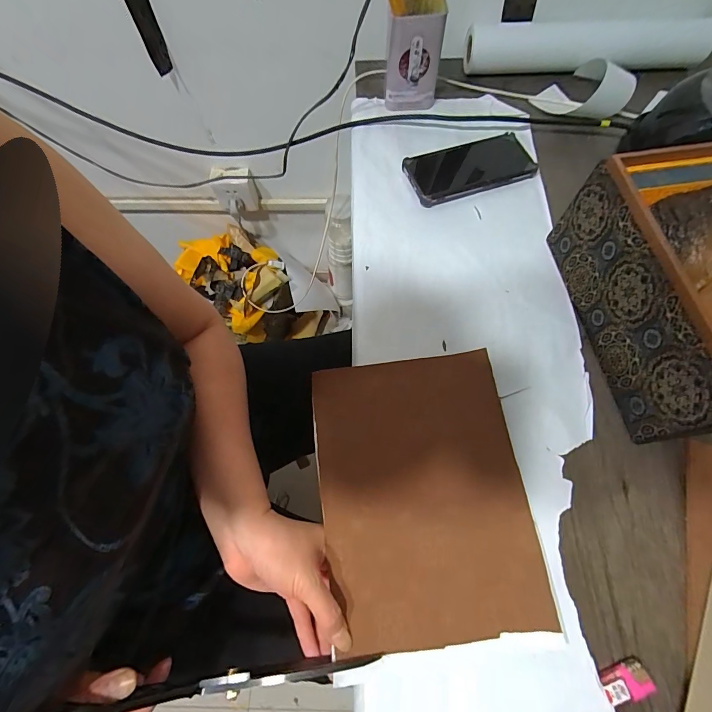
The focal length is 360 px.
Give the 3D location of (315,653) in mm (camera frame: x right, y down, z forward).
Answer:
(-34, 249, 305)

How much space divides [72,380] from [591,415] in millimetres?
434

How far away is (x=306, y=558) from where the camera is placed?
300 millimetres

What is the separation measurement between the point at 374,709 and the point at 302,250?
0.98 meters

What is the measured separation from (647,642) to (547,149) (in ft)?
1.97

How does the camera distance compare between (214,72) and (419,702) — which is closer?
(419,702)

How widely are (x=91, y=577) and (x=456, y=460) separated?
0.29 m

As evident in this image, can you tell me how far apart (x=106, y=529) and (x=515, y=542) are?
322 millimetres

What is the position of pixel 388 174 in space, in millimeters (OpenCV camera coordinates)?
(45, -252, 505)

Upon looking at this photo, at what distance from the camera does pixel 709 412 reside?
27.8 centimetres

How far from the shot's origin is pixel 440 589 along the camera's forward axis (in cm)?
31.6

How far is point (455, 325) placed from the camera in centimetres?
40.9

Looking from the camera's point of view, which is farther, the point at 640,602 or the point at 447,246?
the point at 447,246

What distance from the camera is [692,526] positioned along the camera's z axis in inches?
12.95

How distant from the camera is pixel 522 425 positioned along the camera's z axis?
36.8cm

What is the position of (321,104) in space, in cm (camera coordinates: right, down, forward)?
(-4.9, -35.6, 51.6)

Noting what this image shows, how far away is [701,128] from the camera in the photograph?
1.371 feet

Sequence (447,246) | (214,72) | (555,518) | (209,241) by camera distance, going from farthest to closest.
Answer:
1. (209,241)
2. (214,72)
3. (447,246)
4. (555,518)

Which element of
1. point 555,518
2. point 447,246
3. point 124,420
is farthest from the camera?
point 447,246

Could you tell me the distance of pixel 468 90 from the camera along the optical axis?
565 mm

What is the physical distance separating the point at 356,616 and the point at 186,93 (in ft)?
2.79

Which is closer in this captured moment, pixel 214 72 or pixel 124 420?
pixel 124 420

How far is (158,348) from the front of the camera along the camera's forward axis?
0.897 ft
